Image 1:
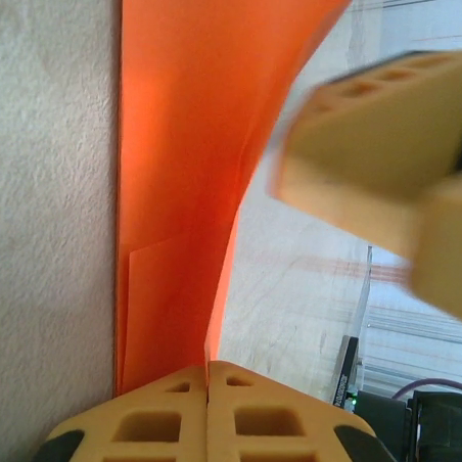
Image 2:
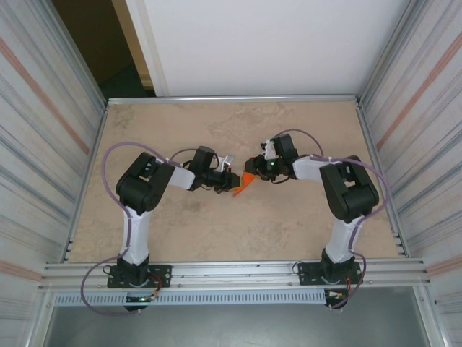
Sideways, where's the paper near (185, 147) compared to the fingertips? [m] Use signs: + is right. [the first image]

-0.005

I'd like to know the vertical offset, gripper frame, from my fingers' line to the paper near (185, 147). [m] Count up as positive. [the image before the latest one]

0.049

